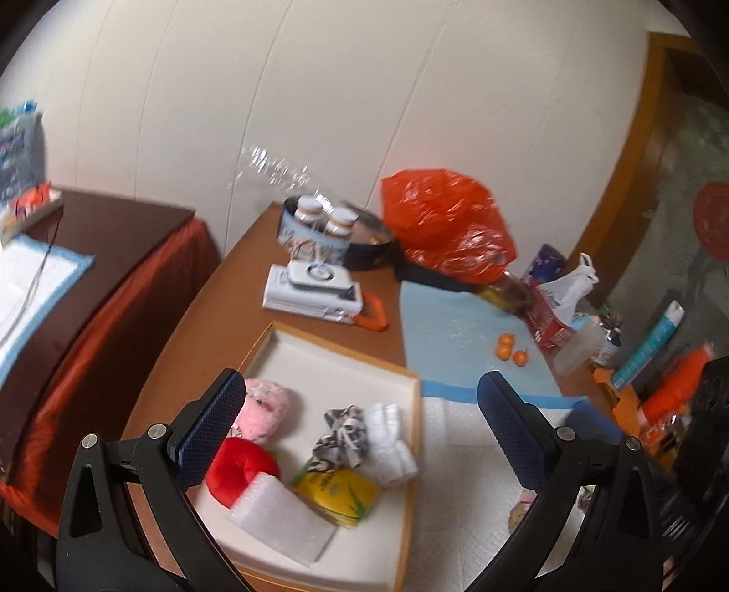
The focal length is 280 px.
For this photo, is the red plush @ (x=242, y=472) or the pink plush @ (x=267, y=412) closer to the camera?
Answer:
It's the red plush.
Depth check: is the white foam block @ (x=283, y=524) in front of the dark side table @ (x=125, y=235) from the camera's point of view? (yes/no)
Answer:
yes
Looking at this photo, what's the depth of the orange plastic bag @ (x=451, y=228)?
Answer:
Somewhere near 21.7 inches.
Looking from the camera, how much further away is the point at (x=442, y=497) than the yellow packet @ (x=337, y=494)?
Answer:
That's about 1.9 inches.
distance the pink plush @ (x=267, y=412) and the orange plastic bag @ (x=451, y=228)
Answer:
Estimated: 19.3 inches.
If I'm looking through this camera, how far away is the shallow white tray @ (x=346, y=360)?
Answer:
14.3 inches, roughly.
